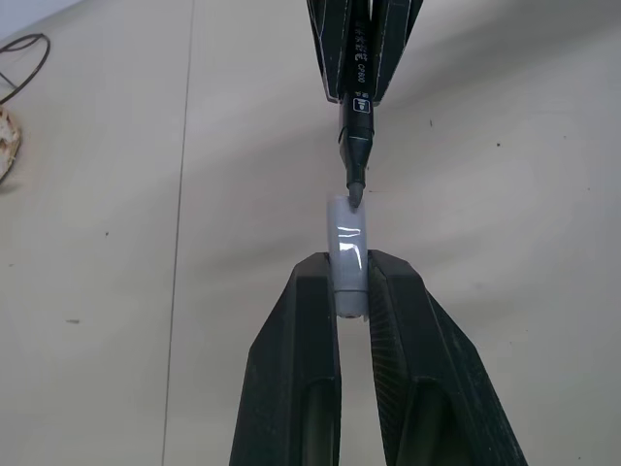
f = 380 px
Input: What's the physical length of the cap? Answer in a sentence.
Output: Based on the photo, the length of the cap is estimated at 3.1 cm.
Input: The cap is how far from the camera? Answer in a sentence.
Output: The estimated depth of the cap from the camera is 9.4 cm.
